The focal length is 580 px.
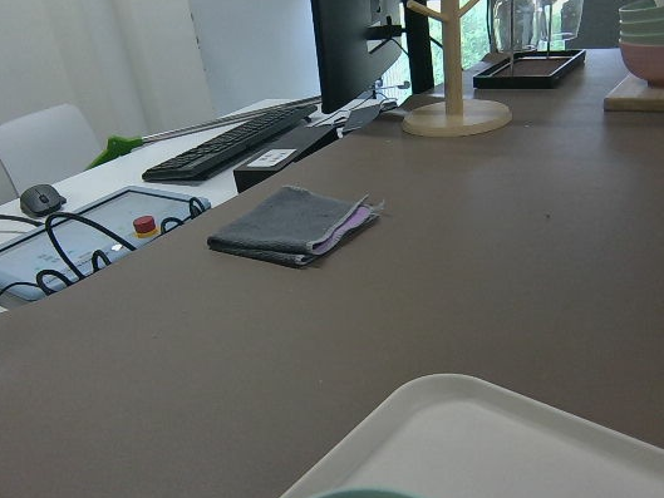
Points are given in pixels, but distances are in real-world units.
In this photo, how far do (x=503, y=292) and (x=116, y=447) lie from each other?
0.881 ft

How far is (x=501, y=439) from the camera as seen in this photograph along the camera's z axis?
0.951ft

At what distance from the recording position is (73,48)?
8.664 feet

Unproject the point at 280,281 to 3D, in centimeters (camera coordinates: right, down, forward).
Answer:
(-4.2, 2.7, 47.3)

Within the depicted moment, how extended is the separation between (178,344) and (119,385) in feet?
0.16

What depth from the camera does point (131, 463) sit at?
1.029ft

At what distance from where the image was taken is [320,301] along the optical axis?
43.6cm

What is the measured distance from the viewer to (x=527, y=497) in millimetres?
258

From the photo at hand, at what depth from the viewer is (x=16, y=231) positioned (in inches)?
39.64

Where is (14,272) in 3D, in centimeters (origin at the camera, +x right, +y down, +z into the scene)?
(-42.1, 3.2, 77.3)

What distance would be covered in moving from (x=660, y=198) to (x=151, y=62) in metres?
2.42

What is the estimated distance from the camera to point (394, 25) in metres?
1.06

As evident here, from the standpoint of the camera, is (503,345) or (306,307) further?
(306,307)

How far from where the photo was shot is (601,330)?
358 millimetres

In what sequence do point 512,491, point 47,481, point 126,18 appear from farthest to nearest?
point 126,18
point 47,481
point 512,491

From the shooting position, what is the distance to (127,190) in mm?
1007

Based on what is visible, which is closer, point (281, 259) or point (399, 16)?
point (281, 259)

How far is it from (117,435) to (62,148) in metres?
1.92

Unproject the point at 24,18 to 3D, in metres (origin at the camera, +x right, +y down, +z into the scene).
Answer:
(-1.333, -1.002, 2.533)

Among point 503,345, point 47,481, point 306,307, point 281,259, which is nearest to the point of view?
point 47,481

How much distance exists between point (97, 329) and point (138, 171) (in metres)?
0.86

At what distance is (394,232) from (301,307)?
0.14 m

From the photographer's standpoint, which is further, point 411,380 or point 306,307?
point 306,307
